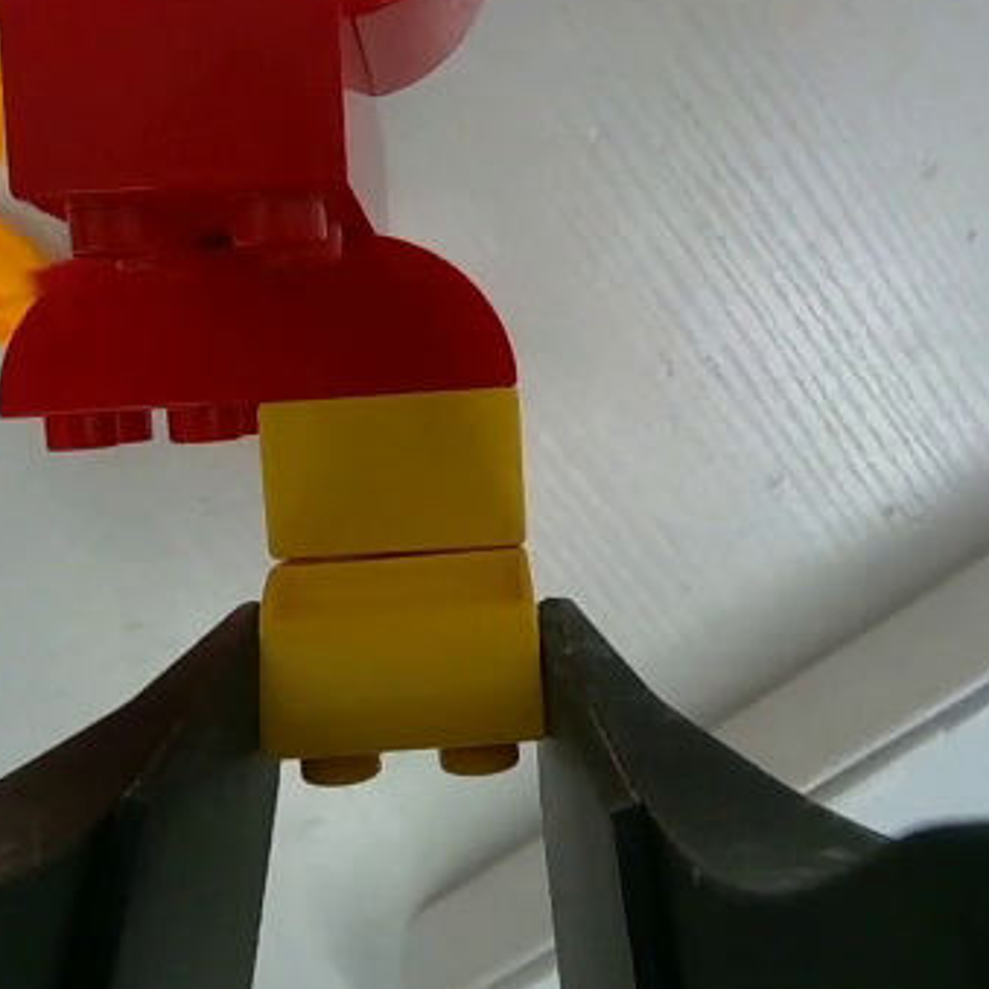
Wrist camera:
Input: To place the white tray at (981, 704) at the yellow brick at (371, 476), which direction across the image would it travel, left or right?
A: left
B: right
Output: A
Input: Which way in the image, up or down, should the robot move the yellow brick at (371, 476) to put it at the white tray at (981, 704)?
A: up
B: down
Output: B
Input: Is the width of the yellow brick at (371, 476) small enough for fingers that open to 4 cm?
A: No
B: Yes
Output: B
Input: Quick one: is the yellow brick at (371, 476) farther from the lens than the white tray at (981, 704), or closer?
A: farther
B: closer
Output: B
